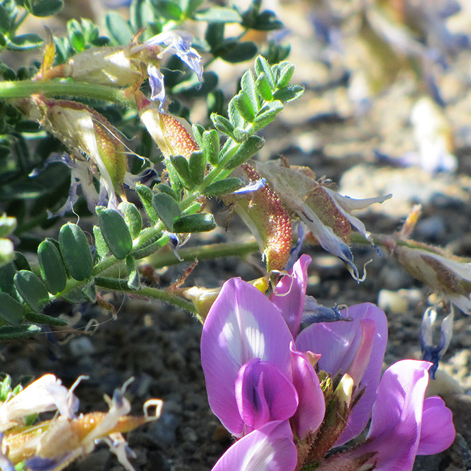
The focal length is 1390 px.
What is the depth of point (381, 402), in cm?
15.9
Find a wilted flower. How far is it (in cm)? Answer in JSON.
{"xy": [23, 442], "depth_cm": 13.8}
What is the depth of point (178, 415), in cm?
20.3
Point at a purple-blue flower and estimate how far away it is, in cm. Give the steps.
Position in the image: (256, 365)
Edge pixels: (220, 292), (299, 436)
Size in pixels = sqrt((299 - 220)**2 + (436 - 292)**2) = 164 px
True size ~ 1.8 cm
Depth = focal length * true size / size in pixels = 1390 * 1.8 / 164 = 15.3 cm
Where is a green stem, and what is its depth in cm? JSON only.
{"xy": [15, 91], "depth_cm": 15.8}
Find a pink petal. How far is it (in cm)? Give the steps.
Position in the image: (239, 344)
Edge pixels: (221, 422), (253, 287)
Size in pixels = sqrt((253 - 221)**2 + (422 - 287)**2) = 139 px
True size ~ 1.5 cm
Depth = focal length * true size / size in pixels = 1390 * 1.5 / 139 = 15.0 cm
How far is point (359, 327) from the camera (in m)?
0.16
